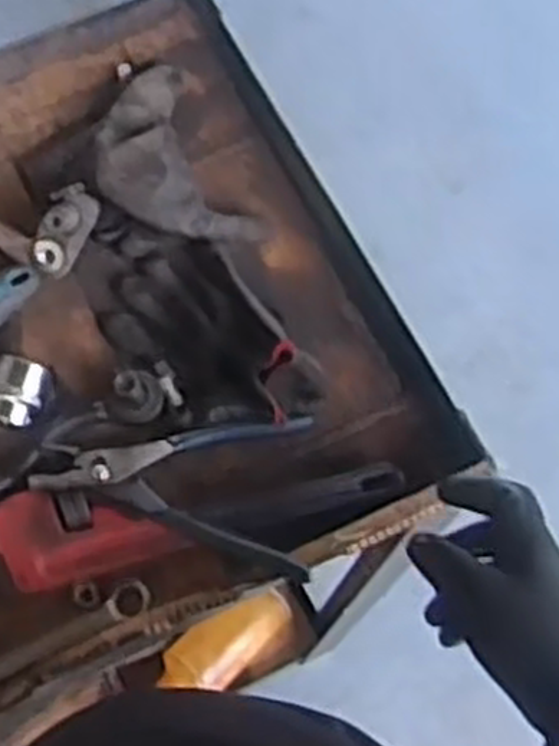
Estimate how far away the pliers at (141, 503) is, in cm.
77.1
